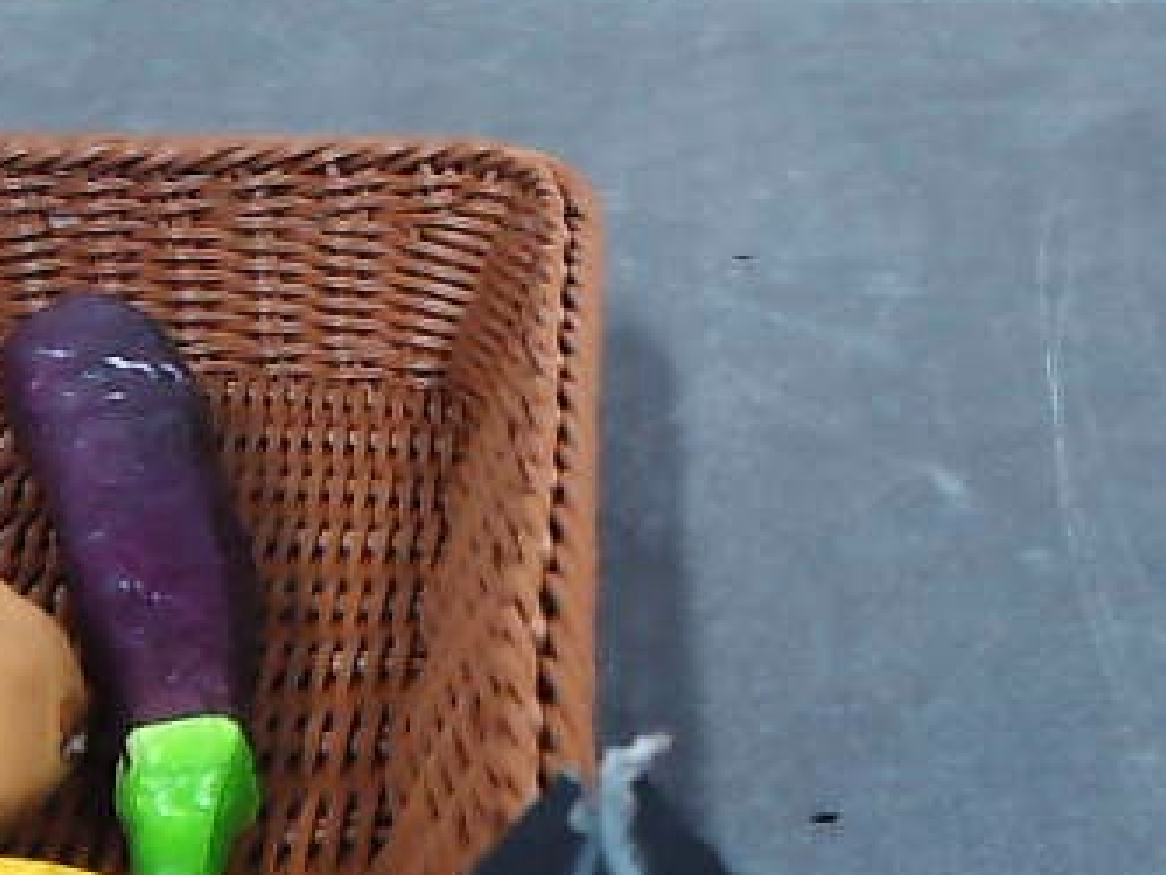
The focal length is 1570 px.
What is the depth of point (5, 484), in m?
0.366
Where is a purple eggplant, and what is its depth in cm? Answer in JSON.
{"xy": [106, 404], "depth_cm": 30.9}
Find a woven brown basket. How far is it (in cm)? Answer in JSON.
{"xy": [376, 306], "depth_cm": 40.0}
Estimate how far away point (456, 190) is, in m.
0.390
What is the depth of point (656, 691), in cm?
32.3
